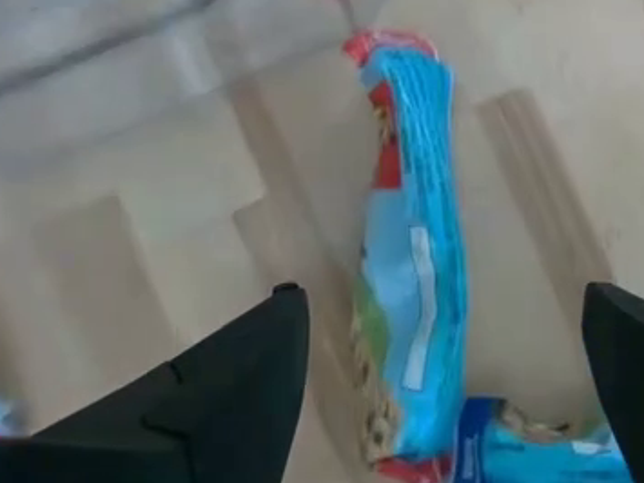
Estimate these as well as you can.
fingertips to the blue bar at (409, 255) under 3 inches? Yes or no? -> Yes
